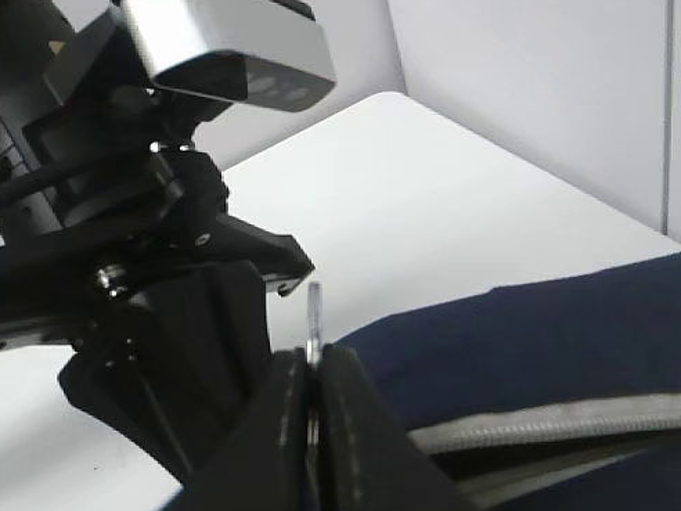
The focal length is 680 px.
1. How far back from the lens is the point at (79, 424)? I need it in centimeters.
Approx. 54.3cm
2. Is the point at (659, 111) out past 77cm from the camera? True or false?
False
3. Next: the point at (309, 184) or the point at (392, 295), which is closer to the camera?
The point at (392, 295)
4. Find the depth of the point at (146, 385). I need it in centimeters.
Approx. 20.6cm
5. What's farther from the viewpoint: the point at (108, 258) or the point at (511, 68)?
The point at (511, 68)
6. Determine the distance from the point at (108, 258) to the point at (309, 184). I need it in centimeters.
Approx. 53.2cm
